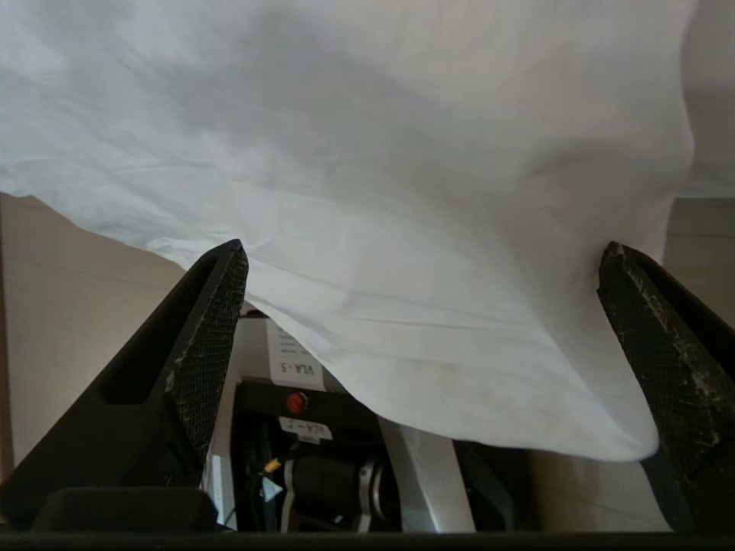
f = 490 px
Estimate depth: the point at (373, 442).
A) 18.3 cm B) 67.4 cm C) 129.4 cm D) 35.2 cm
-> B
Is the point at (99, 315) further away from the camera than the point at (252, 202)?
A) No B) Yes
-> B
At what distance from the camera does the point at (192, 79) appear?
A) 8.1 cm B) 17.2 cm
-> B
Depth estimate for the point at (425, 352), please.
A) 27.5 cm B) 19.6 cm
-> B
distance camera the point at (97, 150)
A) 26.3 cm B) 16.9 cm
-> A
